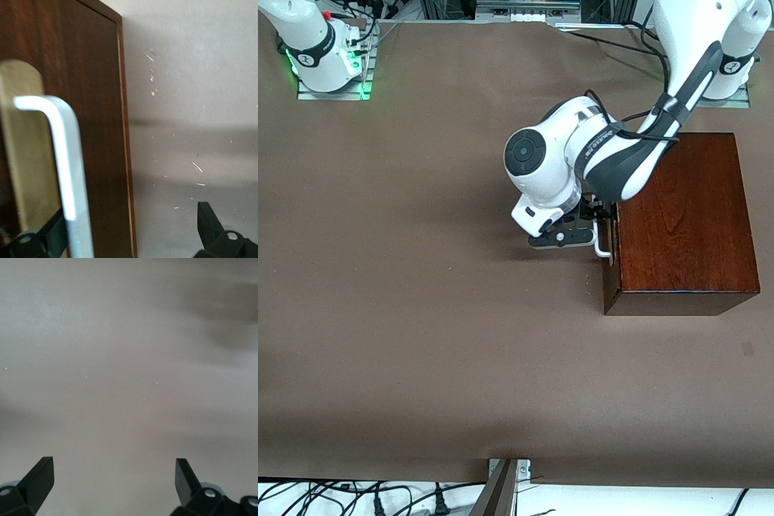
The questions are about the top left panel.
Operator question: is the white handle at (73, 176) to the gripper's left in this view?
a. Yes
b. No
a. Yes

